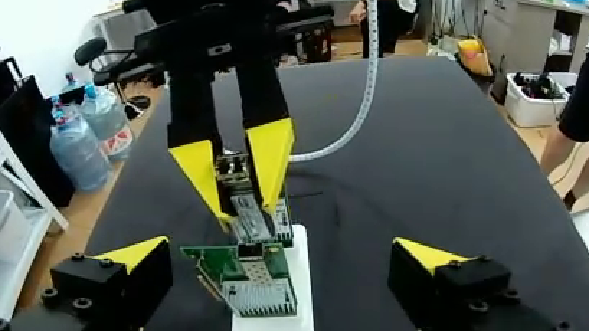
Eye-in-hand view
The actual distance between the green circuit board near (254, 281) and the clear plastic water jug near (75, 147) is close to 156.5cm.
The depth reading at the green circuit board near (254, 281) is 19.2cm.
